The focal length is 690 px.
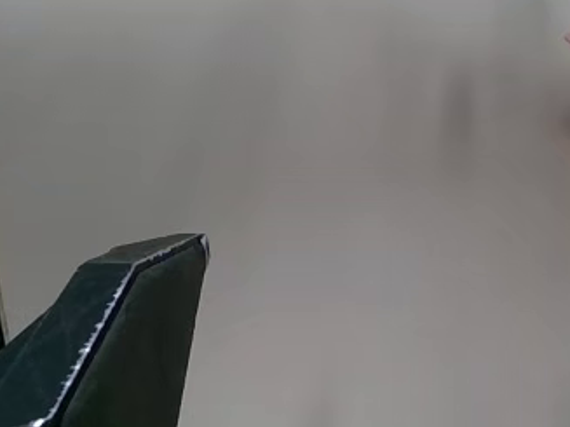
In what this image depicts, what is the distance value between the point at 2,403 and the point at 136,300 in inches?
0.68

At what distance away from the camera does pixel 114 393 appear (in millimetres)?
68

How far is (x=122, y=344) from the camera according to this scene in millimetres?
70

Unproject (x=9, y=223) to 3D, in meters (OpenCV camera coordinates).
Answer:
(-0.096, 0.004, 0.254)

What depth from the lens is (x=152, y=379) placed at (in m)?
0.08

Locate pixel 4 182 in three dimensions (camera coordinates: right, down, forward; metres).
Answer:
(-0.102, -0.011, 0.266)

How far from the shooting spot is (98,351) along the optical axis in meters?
0.07

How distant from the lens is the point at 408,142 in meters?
0.28

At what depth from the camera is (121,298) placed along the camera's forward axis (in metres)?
0.07

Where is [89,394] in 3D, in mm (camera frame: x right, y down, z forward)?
(-17, 16, 63)

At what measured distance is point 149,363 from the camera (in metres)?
0.08

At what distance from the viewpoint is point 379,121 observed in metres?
0.28

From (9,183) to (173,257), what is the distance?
0.20m

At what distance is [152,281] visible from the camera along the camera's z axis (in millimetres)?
80
